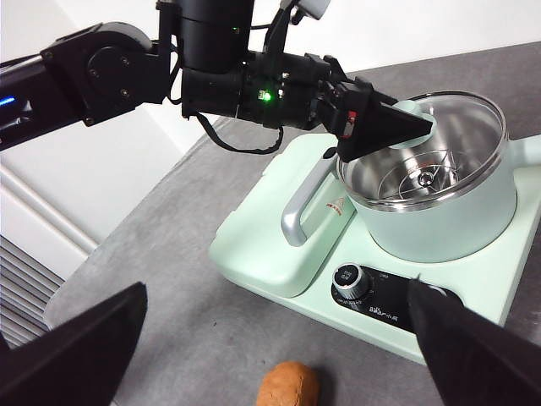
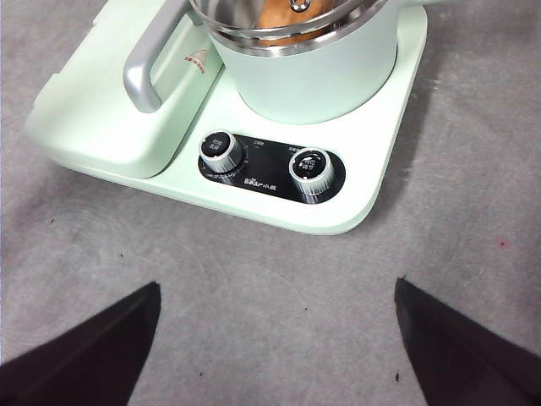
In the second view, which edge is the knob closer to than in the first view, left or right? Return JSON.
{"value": "left"}
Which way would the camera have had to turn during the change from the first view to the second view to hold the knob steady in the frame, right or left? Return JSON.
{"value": "left"}
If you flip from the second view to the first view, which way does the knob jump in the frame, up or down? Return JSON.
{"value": "down"}
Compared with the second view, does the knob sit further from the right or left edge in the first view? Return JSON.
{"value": "left"}
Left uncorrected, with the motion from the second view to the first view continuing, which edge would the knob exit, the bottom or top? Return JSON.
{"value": "bottom"}
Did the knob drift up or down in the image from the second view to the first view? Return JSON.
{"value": "down"}
